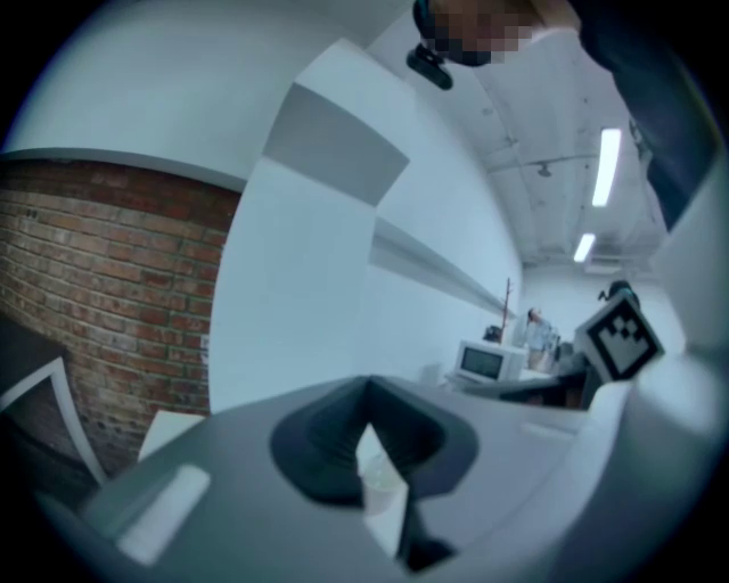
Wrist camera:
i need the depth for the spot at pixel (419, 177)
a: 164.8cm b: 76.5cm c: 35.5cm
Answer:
b
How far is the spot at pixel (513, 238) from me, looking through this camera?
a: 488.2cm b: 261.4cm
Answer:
b
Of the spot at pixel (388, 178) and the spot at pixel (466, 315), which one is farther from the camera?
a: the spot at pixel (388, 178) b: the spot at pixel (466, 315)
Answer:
b
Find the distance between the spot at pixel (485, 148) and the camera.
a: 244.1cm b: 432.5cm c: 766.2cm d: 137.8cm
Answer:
d
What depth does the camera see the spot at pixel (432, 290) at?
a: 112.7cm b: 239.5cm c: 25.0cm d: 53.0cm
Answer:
a
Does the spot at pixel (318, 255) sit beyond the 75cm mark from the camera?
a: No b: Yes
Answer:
a
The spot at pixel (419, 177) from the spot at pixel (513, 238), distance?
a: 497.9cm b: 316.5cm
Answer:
b
